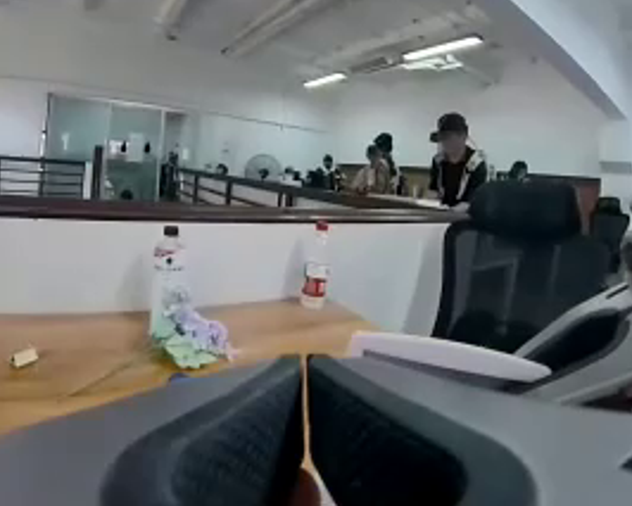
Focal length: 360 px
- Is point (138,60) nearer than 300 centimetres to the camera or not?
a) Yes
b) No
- b)
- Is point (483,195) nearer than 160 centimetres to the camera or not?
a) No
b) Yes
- b)
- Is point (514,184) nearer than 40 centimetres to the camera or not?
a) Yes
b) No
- b)
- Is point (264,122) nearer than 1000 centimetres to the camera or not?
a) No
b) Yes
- b)
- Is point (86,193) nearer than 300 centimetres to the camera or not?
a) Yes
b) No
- b)
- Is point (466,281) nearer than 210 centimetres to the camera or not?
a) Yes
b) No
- a)
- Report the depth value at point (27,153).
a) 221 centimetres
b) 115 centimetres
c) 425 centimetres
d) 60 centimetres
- c)
